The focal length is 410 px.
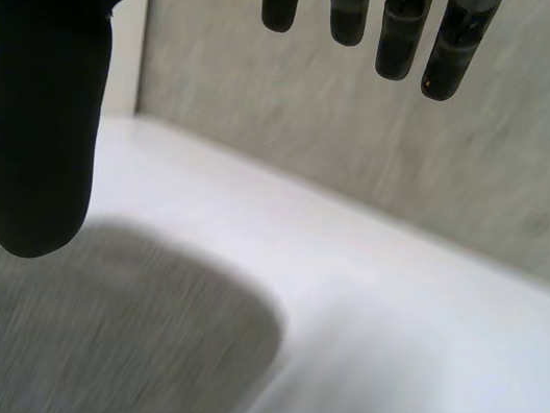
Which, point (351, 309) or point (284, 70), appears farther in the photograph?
point (284, 70)

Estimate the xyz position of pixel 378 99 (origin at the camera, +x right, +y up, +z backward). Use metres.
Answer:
(0.153, 0.158, -0.603)

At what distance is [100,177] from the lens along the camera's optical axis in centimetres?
53.1

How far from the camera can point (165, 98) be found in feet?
2.806

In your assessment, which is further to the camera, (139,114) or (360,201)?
(139,114)

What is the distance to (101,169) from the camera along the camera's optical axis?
1.821ft

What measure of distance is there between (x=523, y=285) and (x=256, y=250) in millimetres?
337

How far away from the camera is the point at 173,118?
0.853m

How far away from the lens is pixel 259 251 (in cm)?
45.6

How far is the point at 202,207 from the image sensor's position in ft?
1.707

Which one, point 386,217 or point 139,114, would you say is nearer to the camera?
point 386,217

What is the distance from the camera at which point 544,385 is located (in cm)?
36.3

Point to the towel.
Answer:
(75, 348)

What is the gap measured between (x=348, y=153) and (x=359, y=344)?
0.355 m

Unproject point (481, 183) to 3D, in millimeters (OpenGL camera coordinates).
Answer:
(276, 32, -549)

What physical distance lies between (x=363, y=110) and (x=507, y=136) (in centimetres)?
19.9

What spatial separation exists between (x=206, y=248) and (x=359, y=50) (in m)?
0.380

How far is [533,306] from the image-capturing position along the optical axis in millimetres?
476
